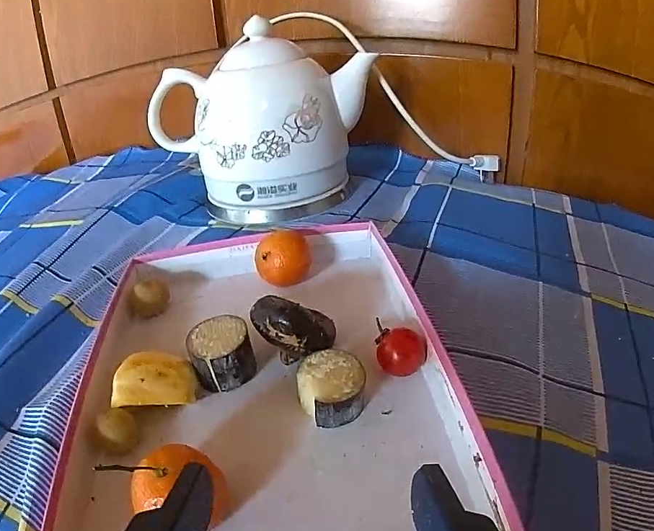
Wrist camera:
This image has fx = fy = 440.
### Please determine how far apart the surface at (601,238) and the surface at (264,493) are. I need it in centimeters.
Approx. 39.1 centimetres.

### Would you say the surface at (593,368) or the surface at (264,493) is farther from the camera?
The surface at (593,368).

### Figure out the depth difference between the surface at (601,238) and the closer surface at (492,487)
I need it in centimeters.
Approx. 23.5 centimetres.

### For this image, determine the depth of the surface at (45,239). I need it in centimeters.
Approx. 45.3 centimetres.

### distance from camera to the surface at (473,279) (centimeters)?
Approx. 31.5 centimetres.

### How far are the surface at (593,368) and the surface at (473,279) from each other (centimeters)?
Approx. 11.0 centimetres.

### Let me know the depth of the surface at (422,1). I need it in centimeters.
Approx. 44.3 centimetres.

